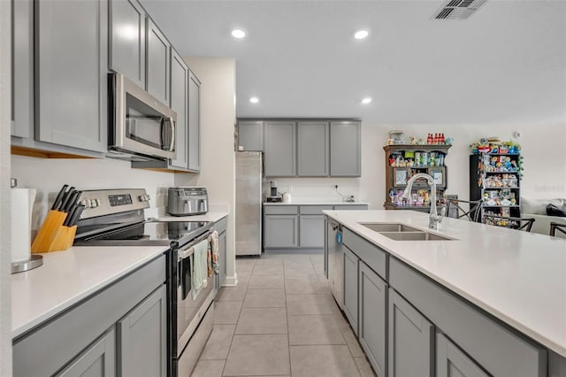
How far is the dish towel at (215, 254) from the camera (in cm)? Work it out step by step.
Edge pixels: (214, 230), (215, 273)
Physical size parallel to the image plane ≈ 34.6 cm
Size in pixels = sqrt((215 - 214)^2 + (273 - 230)^2) = 43 px
Focal length ≈ 270 px
Distance = focal length * physical size / size in pixels = 270 * 34.6 / 43 = 217.3 cm
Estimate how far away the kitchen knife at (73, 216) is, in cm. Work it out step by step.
Edge pixels: (80, 203), (69, 226)
Physical size parallel to the image plane ≈ 12.8 cm
Size in pixels = sqrt((80 - 69)^2 + (226 - 203)^2) = 25 px
Distance = focal length * physical size / size in pixels = 270 * 12.8 / 25 = 138.2 cm
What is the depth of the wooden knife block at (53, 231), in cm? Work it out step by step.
Edge pixels: (34, 239), (74, 239)
Physical size parallel to the image plane ≈ 18.2 cm
Size in pixels = 74 - 34 = 40 px
Distance = focal length * physical size / size in pixels = 270 * 18.2 / 40 = 122.8 cm
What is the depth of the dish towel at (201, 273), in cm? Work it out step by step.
Edge pixels: (196, 243), (195, 298)
Physical size parallel to the image plane ≈ 35.6 cm
Size in pixels = sqrt((196 - 195)^2 + (298 - 243)^2) = 55 px
Distance = focal length * physical size / size in pixels = 270 * 35.6 / 55 = 174.8 cm
